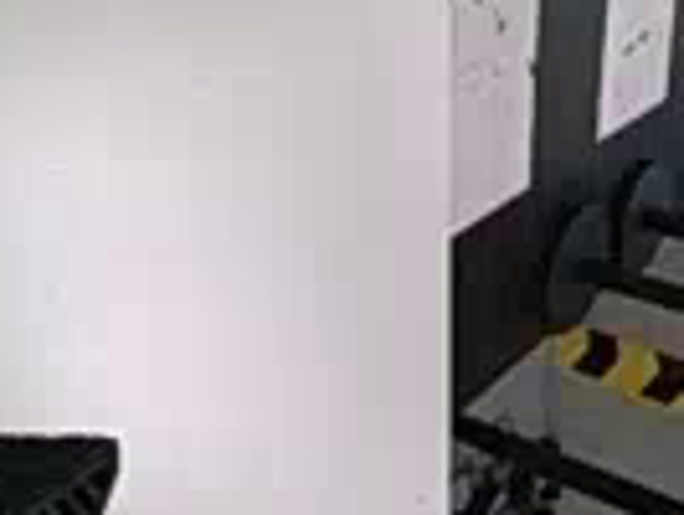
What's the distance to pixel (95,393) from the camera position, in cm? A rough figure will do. 53 cm from the camera.
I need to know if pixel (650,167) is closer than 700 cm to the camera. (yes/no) Yes.
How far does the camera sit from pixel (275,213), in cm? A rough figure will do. It's 59 cm away.
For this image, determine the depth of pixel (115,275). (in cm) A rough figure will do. Approximately 52 cm.
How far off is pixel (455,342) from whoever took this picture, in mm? About 2398 mm.
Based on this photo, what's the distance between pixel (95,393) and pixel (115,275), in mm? approx 54 mm
